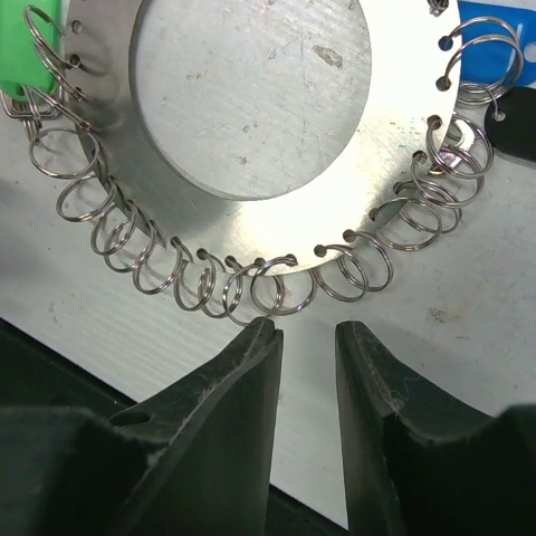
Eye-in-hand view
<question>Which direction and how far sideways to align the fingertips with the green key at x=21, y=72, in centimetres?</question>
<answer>Left 10.5 centimetres.</answer>
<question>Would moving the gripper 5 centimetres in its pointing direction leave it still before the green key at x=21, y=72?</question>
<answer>Yep.</answer>
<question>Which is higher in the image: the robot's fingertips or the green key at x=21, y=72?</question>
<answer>The green key at x=21, y=72.</answer>
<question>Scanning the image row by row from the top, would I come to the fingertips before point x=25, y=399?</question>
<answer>Yep.</answer>
